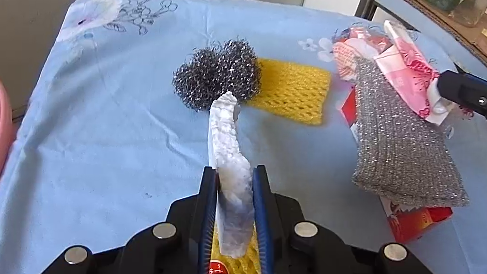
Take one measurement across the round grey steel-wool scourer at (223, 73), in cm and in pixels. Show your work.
Physical size ≈ 6.6 cm
Endpoints: (172, 83), (259, 67)
Apparent size = sqrt((259 - 172)^2 + (83 - 67)^2) = 88 px
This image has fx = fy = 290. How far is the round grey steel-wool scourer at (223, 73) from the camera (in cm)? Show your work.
Distance from the camera = focal length * physical size / apparent size = 290 * 6.6 / 88 = 21.8 cm
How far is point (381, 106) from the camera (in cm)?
19.9
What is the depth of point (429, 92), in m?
0.19
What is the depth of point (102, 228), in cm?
15.8
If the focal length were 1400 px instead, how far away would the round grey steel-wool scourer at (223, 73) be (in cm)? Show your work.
Distance from the camera = focal length * physical size / apparent size = 1400 * 6.6 / 88 = 105.0 cm
